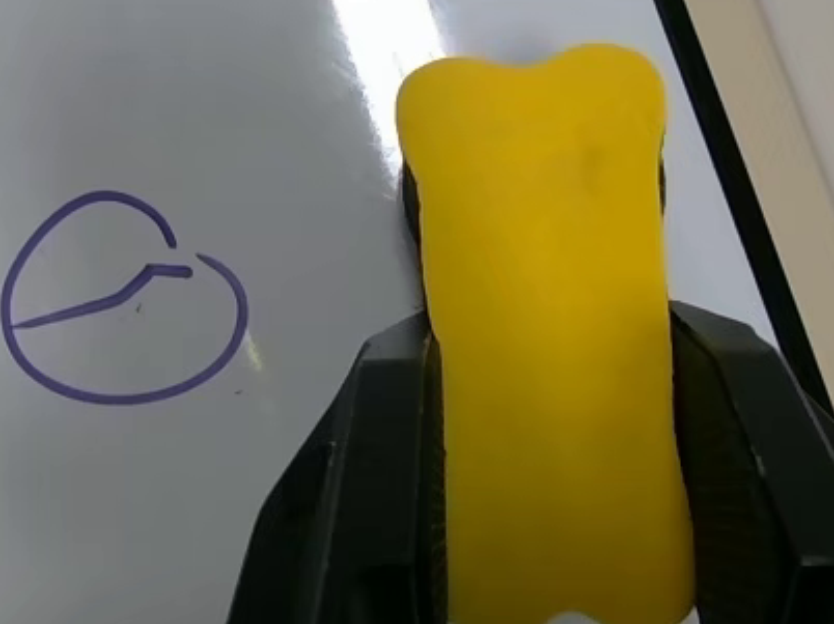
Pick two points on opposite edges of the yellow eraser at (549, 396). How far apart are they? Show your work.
Actual size ~ 6.2 cm
Opposite edges: (527, 65), (564, 613)
Size in pixels = sqrt((564 - 527)**2 + (613 - 65)**2) = 549 px
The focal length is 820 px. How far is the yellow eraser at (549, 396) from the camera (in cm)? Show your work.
Distance = focal length * actual size / size in pixels = 820 * 6.2 / 549 = 9.3 cm
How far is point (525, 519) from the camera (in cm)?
8.5
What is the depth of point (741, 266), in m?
0.13
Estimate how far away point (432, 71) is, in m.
0.10
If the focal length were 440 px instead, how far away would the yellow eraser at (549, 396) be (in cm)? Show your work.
Distance = focal length * actual size / size in pixels = 440 * 6.2 / 549 = 5.0 cm
